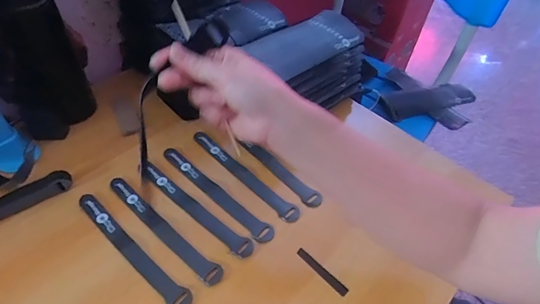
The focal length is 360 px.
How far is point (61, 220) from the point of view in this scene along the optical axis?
0.450 meters

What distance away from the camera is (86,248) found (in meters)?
0.429

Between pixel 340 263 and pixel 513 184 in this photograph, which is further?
pixel 513 184

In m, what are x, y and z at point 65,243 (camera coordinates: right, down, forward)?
(-0.242, 0.109, 0.432)

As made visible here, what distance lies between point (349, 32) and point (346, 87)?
9.0 cm

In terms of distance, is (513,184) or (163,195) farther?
(513,184)

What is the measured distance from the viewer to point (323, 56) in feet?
1.704

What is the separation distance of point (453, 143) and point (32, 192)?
1399 mm

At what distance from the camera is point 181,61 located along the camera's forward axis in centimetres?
30.9

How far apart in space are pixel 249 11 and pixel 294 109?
1.265 ft

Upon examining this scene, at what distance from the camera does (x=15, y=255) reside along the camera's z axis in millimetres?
421

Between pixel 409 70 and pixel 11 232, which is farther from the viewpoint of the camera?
pixel 409 70

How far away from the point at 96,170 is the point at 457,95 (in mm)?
776

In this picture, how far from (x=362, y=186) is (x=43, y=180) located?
15.55 inches

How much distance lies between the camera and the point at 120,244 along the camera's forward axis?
1.418ft

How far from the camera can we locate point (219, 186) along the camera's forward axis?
49.0 cm

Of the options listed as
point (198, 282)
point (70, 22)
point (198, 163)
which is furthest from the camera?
point (70, 22)

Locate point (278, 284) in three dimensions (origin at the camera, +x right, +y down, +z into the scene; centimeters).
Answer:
(1.0, 15.2, 41.9)

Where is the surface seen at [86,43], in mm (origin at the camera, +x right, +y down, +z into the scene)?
(-312, -184, 621)

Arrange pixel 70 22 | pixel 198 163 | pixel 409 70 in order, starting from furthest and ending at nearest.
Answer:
pixel 409 70
pixel 70 22
pixel 198 163

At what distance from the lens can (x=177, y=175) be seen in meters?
0.503

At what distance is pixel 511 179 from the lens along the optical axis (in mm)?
1457

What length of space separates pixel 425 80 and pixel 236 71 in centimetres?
176.0
